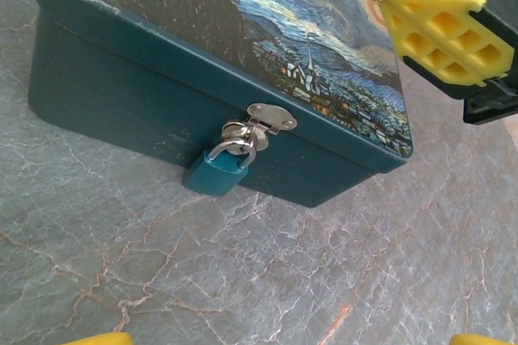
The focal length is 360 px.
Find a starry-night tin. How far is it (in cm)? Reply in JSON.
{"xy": [136, 100], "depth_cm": 14.0}
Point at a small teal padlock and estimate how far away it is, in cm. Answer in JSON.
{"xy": [217, 170], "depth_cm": 17.2}
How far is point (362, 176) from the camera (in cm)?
19.6
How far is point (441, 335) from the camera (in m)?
0.279
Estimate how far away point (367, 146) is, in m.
0.168
